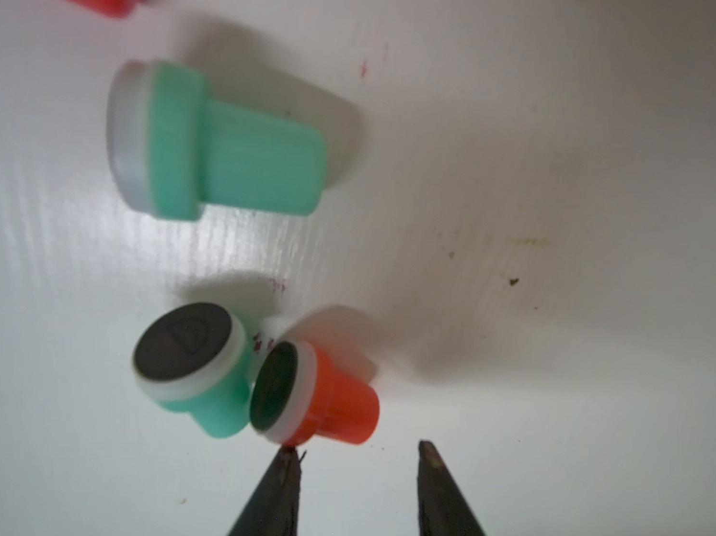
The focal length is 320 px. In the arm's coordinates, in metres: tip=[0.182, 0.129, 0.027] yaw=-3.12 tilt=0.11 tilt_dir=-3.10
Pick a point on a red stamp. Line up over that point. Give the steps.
Red stamp: at (329, 398)
Spot straight below the gripper: (356, 440)
Error right in the image ~ -0.009 m
Error up in the image ~ 0.020 m
Image right, in the arm's axes = (cos(yaw), sin(yaw)) = (cos(-3.12), sin(-3.12)) = (-1.000, -0.022)
Image up, in the arm's axes = (-sin(yaw), cos(yaw)) = (0.022, -1.000)
Move = error right * image right + error up * image up = -0.009 * (-1.000, -0.022) + 0.020 * (0.022, -1.000) = (0.009, -0.020) m
New position = tip + move = (0.182, 0.129) + (0.009, -0.020) = (0.191, 0.109) m
Distance to move = sqrt(0.009**2 + (-0.020)**2) = 0.022 m
Lined up before moving (within 0.02 m)? 0.022 >= 0.02, so no
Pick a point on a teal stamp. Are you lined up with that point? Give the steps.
Teal stamp: at (193, 367)
Spot straight below the gripper: (356, 440)
Error right in the image ~ -0.040 m
Error up in the image ~ 0.037 m
Image right, in the arm's axes = (cos(yaw), sin(yaw)) = (cos(-3.12), sin(-3.12)) = (-1.000, -0.022)
Image up, in the arm's axes = (-sin(yaw), cos(yaw)) = (0.022, -1.000)
Move = error right * image right + error up * image up = -0.040 * (-1.000, -0.022) + 0.037 * (0.022, -1.000) = (0.041, -0.036) m
New position = tip + move = (0.182, 0.129) + (0.041, -0.036) = (0.223, 0.093) m
Distance to move = sqrt(0.041**2 + (-0.036)**2) = 0.055 m
Lined up (within 0.02 m)? 0.055 >= 0.02, so no
